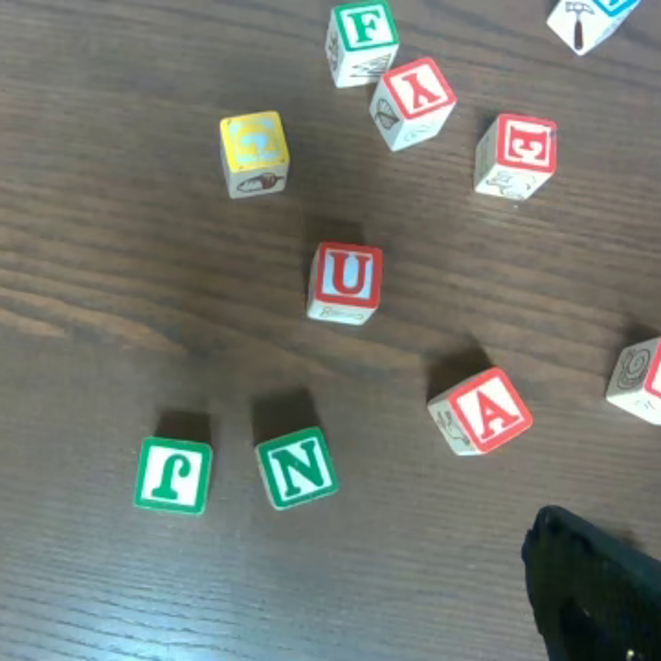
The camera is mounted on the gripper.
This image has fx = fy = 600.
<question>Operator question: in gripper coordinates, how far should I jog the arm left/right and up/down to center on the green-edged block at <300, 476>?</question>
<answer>2.4 centimeters to the right, then 9.6 centimeters down</answer>
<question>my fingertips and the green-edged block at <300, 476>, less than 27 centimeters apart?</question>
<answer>yes</answer>
